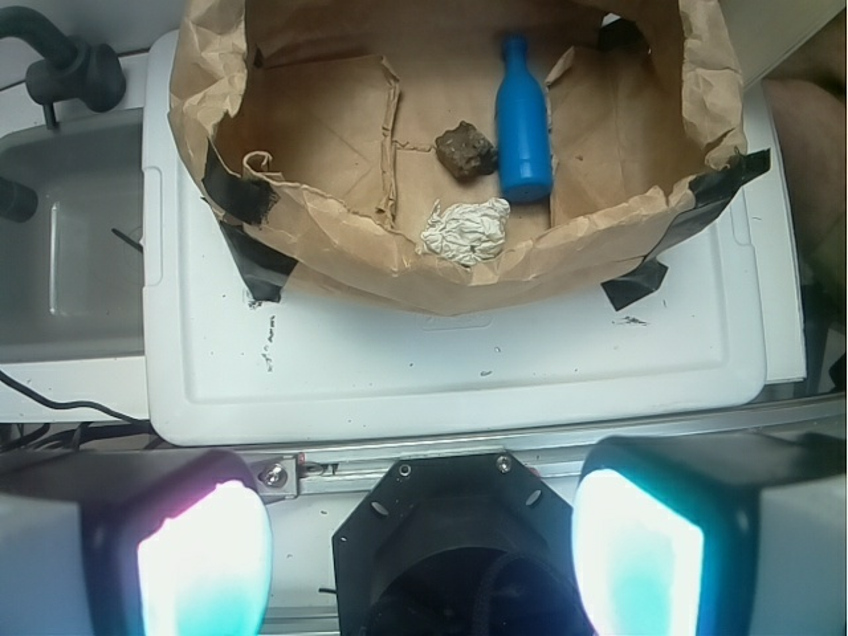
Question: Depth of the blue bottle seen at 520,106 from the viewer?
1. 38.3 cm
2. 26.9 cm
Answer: 2. 26.9 cm

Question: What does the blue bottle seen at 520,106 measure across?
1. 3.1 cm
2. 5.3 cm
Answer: 1. 3.1 cm

